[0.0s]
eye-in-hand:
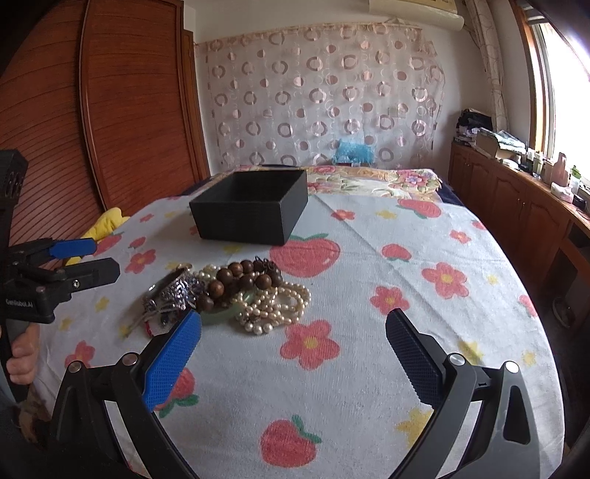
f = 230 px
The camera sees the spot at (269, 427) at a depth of 11.0 centimetres.
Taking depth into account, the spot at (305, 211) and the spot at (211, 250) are 15.0 centimetres apart.
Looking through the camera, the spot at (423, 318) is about 16.6 centimetres away.
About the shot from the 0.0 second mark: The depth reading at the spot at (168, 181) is 110.2 centimetres.
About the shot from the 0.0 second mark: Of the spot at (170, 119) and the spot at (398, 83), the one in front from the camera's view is the spot at (170, 119).
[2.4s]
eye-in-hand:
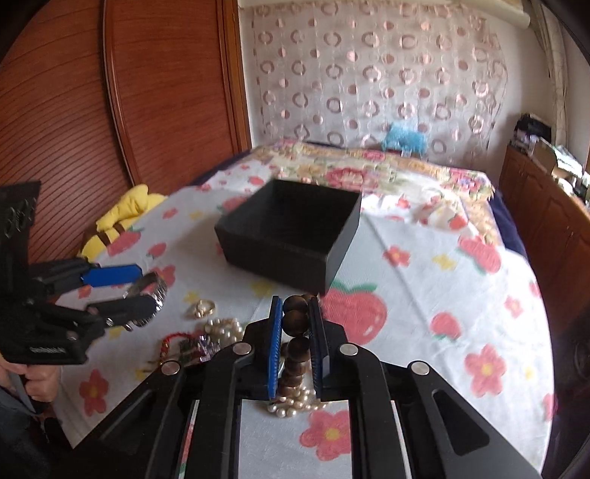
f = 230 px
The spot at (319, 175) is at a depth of 112.3 centimetres.
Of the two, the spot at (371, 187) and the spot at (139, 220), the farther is the spot at (371, 187).
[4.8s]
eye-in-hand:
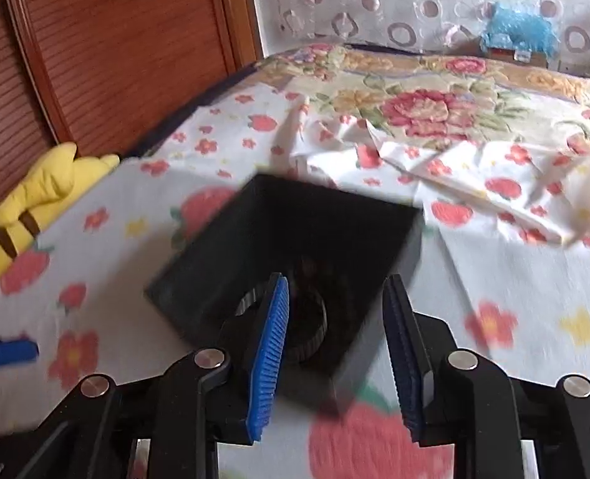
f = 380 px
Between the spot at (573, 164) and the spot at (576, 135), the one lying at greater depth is the spot at (576, 135).
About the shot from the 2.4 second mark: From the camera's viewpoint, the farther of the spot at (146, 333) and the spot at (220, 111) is the spot at (220, 111).
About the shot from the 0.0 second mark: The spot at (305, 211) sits 34.3 centimetres from the camera.
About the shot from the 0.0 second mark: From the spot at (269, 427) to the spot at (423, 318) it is 14.8 centimetres.
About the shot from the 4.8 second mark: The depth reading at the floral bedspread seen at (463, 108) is 95.3 centimetres.
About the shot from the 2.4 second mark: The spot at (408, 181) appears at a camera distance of 103.3 centimetres.
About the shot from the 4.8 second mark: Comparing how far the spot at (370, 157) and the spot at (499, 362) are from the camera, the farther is the spot at (370, 157).
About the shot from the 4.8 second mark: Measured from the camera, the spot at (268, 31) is 214.9 centimetres away.
